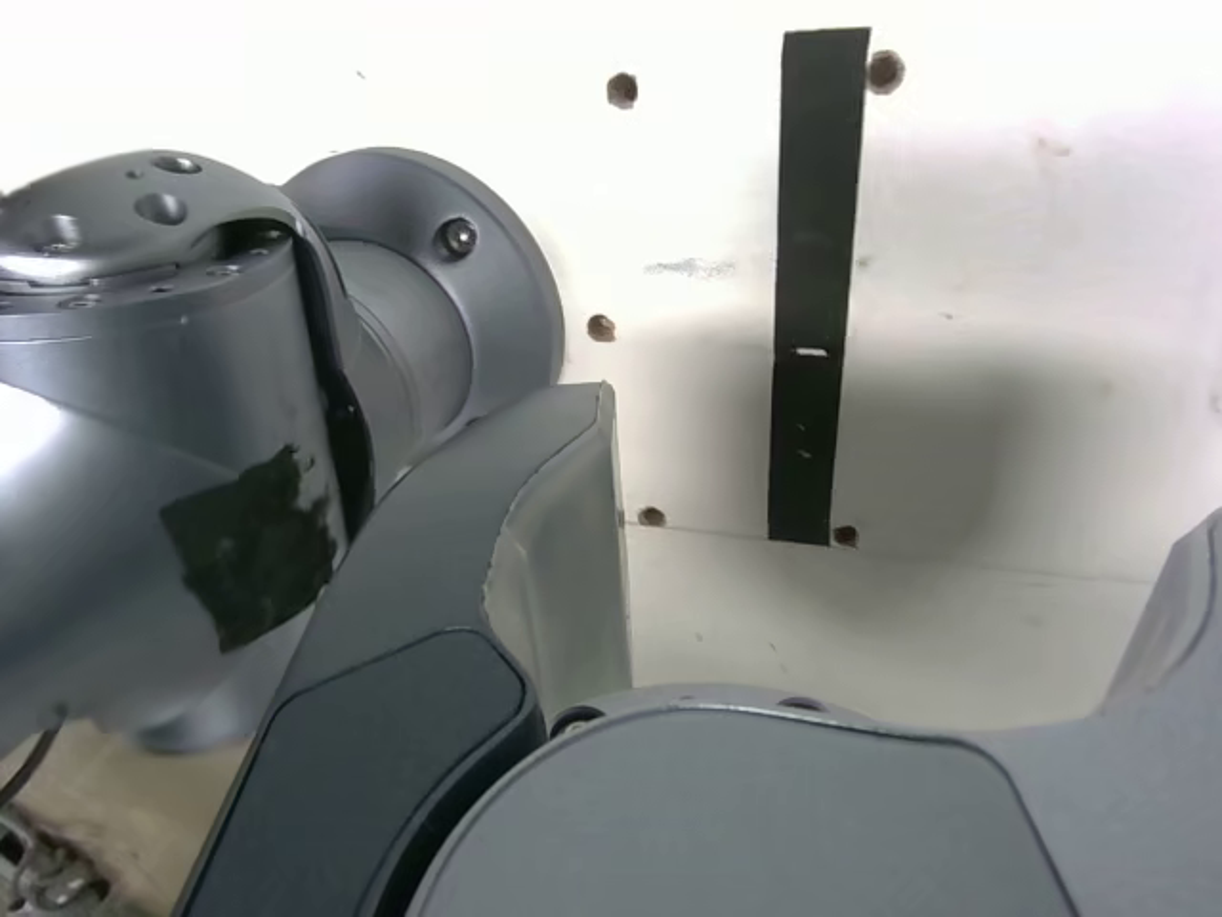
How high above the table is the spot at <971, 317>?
about 0.0 centimeters
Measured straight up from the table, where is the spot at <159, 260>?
about 11.1 centimeters
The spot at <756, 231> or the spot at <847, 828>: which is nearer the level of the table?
the spot at <756, 231>
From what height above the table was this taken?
about 20.7 centimeters
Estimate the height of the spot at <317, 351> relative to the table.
about 8.7 centimeters
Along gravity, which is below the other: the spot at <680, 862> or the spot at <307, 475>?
the spot at <307, 475>
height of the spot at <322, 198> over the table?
about 1.8 centimeters
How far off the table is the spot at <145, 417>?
about 12.4 centimeters
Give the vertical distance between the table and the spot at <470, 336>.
about 2.3 centimeters
